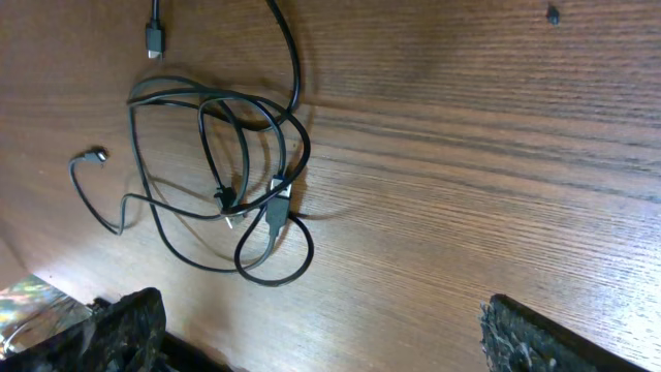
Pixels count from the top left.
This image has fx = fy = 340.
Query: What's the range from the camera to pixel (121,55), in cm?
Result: 24.0 centimetres from the camera.
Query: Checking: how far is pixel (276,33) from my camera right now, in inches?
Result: Maybe 6.7 inches.
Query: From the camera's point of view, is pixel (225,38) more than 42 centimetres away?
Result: no
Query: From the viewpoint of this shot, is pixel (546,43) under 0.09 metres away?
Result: no
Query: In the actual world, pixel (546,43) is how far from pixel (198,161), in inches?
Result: I get 8.8 inches.
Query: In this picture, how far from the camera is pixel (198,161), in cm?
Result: The camera is 25.2 centimetres from pixel (198,161).
